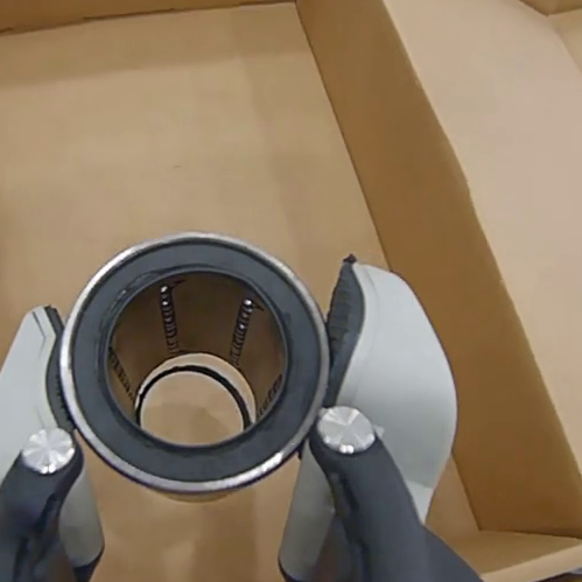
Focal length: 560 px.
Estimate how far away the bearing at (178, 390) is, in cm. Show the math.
Real span: about 5.0 cm
Edge pixels: (131, 480), (254, 247)
Span in the image = sqrt((254 - 131)^2 + (480 - 247)^2) = 263 px
Depth = focal length * real span / span in the image = 560 * 5.0 / 263 = 10.6 cm
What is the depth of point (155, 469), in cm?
10.1
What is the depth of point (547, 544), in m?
0.178
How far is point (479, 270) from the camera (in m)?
0.214
